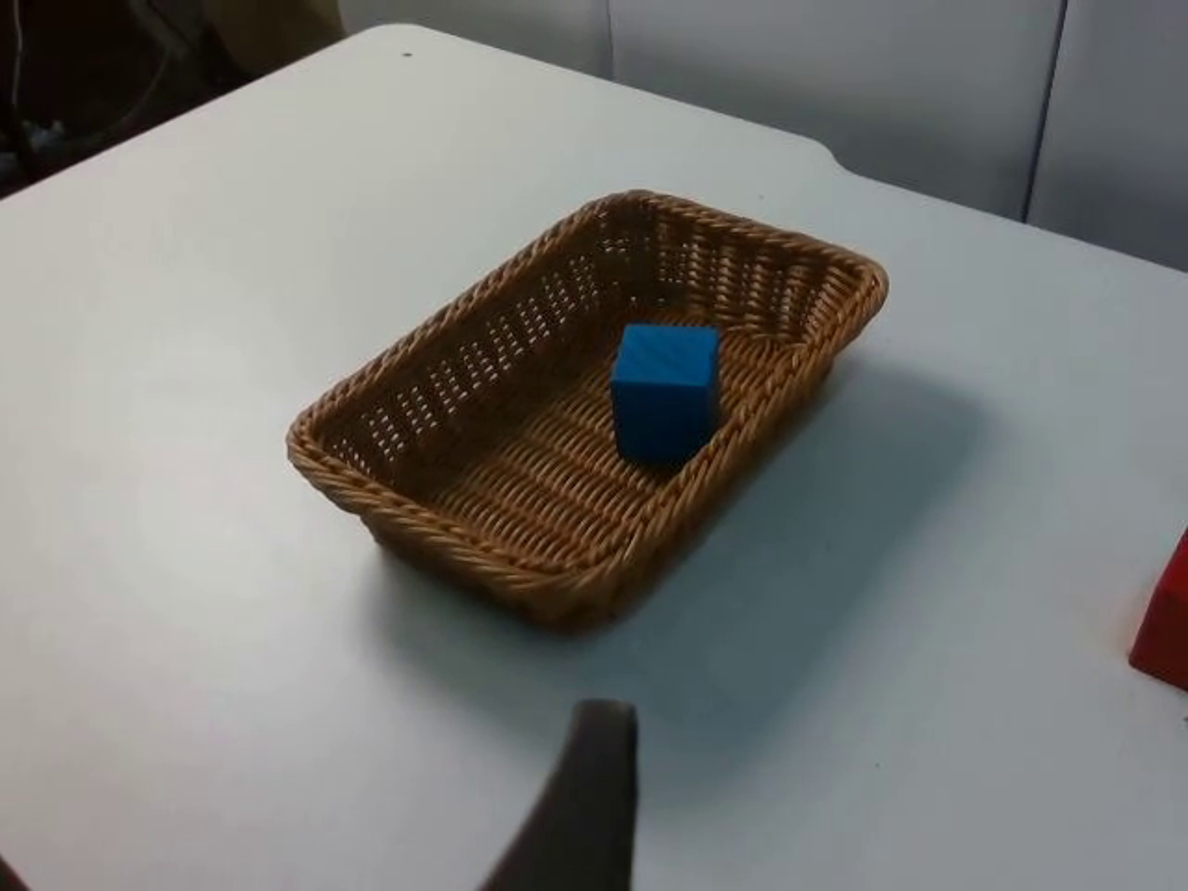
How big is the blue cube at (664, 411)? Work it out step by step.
Real size ≈ 7.5 cm
Edge pixels: (664, 325), (664, 468)
Apparent size = 468 - 325 = 143 px
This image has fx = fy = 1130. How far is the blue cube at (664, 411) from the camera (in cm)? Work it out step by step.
Depth = focal length × real size / apparent size = 1130 × 7.5 / 143 = 59.3 cm
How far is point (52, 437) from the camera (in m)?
0.662
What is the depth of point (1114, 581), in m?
0.532
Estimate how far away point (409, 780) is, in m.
0.474
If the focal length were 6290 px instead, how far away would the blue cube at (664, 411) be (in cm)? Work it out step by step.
Depth = focal length × real size / apparent size = 6290 × 7.5 / 143 = 329.9 cm
